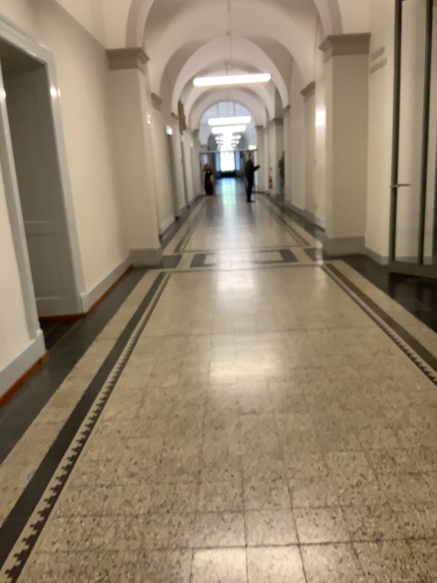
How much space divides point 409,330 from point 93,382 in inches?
99.0

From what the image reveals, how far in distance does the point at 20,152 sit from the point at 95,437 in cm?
298

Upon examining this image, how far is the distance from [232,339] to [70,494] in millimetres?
2050

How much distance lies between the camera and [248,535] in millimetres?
1901

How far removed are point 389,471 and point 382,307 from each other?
2.62 meters

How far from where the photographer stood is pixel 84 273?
16.4 feet

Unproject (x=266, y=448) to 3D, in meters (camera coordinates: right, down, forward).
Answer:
(0.24, 0.80, 2.47)

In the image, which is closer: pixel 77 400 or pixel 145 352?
pixel 77 400

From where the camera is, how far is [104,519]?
6.64ft

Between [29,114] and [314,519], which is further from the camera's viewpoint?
[29,114]

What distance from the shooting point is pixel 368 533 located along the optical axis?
6.18ft

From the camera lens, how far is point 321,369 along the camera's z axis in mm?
3389

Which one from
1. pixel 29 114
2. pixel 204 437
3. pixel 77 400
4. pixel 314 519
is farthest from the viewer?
pixel 29 114

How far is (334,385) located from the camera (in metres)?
3.13

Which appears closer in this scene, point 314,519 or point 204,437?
point 314,519

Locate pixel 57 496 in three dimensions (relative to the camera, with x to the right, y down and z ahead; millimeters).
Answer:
(-725, 921, 2193)

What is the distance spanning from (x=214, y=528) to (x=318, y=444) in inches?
30.2

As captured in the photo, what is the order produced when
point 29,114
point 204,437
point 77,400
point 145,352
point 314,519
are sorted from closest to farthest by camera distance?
point 314,519
point 204,437
point 77,400
point 145,352
point 29,114

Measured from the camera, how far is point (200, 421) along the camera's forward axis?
277 centimetres

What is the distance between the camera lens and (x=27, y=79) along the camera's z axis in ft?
14.4

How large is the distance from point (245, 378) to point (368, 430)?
0.95 meters

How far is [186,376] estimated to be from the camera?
3.39m

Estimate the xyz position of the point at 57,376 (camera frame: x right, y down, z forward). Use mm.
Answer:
(-1157, 612, 3500)
